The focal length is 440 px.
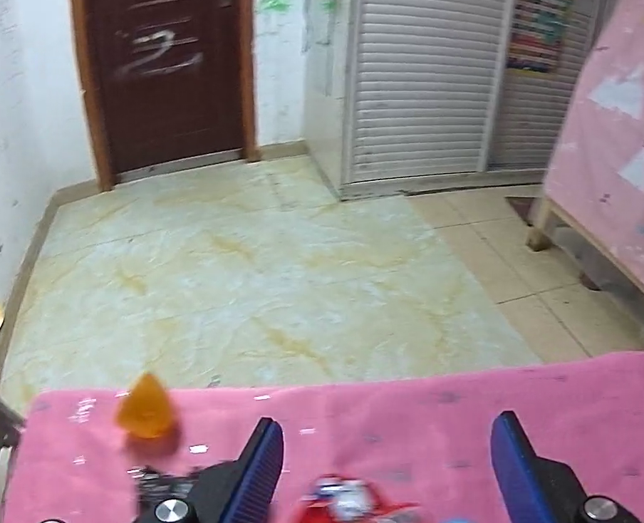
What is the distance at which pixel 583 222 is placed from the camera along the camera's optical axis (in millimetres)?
1392

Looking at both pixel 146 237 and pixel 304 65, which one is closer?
pixel 146 237

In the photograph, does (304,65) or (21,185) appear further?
(304,65)

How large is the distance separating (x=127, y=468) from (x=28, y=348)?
145.3 cm

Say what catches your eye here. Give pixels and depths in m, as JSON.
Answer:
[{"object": "red wrapper", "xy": [341, 505], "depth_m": 0.181}, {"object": "dark door", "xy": [167, 10], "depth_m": 1.837}, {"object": "orange cup", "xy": [145, 417], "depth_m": 0.239}]

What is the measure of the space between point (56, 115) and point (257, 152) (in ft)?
3.79

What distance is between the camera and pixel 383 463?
0.780 ft

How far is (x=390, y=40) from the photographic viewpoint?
1609 millimetres

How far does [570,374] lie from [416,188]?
1852 millimetres

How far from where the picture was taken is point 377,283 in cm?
155.4

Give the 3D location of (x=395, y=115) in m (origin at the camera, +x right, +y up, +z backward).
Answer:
(0.301, 0.646, -1.825)

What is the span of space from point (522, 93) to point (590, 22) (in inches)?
24.32

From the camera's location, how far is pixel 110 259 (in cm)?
171.2

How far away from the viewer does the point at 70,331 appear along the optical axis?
4.531ft

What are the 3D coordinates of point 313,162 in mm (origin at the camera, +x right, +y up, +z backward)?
(-52, 538, -2336)

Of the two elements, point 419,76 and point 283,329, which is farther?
point 419,76

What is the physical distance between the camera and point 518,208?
2.01m

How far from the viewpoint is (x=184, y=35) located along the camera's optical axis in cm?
193.9
